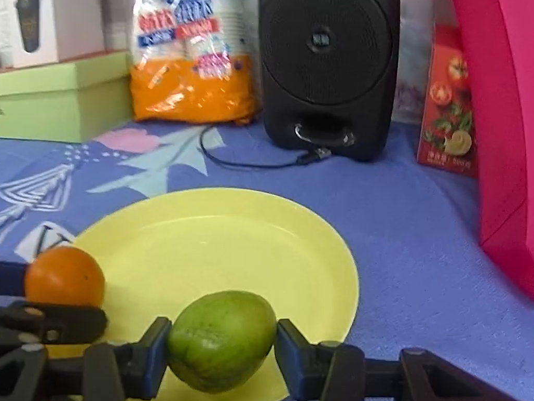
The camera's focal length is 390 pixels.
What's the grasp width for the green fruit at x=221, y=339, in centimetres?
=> 3.2 cm.
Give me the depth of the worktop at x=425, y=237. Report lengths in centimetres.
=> 23.9 cm.
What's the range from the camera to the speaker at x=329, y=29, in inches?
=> 10.9 in.
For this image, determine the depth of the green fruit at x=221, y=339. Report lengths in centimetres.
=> 11.7 cm.
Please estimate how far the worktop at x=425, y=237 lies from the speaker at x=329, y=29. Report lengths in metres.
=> 0.182 m.
